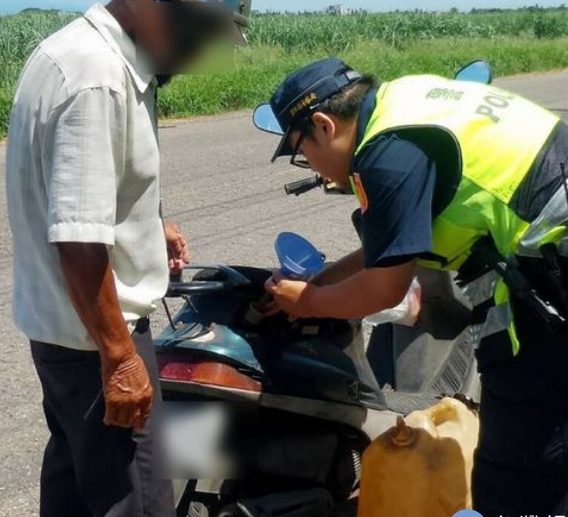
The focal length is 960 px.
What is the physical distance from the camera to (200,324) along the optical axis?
2851 mm

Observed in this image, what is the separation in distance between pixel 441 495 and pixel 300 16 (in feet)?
103

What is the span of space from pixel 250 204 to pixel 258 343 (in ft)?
16.9

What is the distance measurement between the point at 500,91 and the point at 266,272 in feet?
2.92

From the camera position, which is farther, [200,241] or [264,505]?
[200,241]

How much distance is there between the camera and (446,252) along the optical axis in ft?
8.09

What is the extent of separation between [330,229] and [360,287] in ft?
15.4

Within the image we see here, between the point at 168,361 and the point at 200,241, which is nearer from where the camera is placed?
the point at 168,361

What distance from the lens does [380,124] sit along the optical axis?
7.63 ft

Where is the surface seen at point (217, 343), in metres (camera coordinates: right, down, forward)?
(-0.19, 0.25, 2.77)

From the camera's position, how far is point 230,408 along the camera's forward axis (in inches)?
108

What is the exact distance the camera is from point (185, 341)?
2.77 m

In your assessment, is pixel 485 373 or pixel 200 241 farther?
pixel 200 241

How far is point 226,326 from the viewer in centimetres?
285

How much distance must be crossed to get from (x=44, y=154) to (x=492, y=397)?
1.31 metres

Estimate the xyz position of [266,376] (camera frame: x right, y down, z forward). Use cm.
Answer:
(-5, 34, 279)

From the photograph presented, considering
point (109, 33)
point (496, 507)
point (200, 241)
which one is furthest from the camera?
point (200, 241)

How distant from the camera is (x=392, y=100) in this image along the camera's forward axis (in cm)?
239

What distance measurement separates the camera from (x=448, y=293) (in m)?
3.42

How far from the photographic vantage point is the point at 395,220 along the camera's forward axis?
7.45 feet

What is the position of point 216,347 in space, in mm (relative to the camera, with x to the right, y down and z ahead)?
(-195, 255, 2759)

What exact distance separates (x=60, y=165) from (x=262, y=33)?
83.2 feet

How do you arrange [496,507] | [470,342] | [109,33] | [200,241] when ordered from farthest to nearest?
[200,241] > [470,342] > [496,507] > [109,33]
